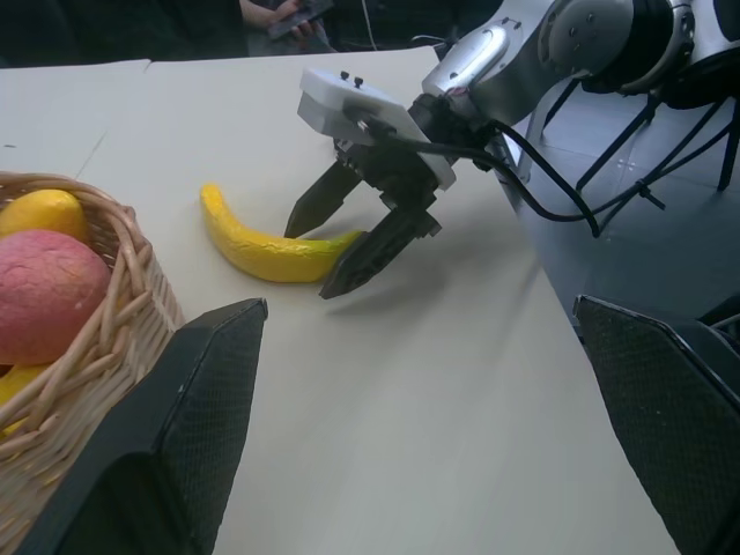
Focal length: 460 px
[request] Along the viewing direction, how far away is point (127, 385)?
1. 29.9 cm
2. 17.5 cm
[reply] 2.
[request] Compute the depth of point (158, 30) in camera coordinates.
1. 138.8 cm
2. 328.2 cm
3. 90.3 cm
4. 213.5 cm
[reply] 3.
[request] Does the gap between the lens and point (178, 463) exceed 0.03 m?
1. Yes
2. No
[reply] 1.
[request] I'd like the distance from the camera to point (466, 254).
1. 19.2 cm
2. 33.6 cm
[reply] 2.
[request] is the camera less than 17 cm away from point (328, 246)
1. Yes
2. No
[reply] 2.
